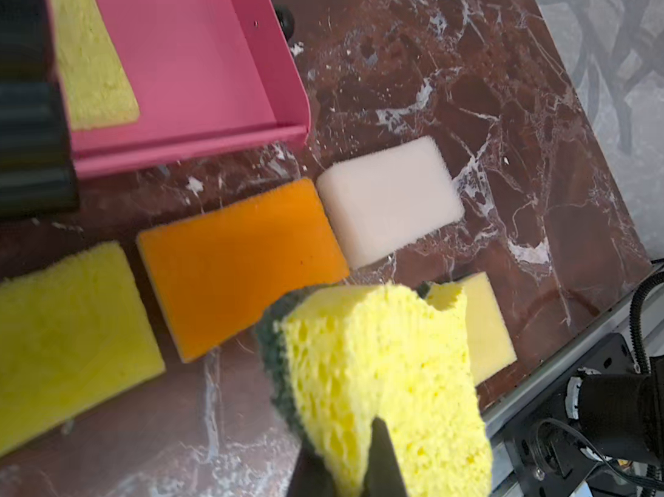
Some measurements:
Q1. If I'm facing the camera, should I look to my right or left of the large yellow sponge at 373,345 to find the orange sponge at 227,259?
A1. right

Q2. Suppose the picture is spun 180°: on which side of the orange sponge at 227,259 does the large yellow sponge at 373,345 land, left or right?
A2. left

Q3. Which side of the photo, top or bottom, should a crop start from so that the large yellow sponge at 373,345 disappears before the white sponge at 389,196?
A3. bottom

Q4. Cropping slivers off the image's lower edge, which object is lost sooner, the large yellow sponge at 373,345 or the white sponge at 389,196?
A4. the large yellow sponge

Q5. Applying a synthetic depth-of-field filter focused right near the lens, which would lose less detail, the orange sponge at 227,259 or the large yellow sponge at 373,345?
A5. the large yellow sponge

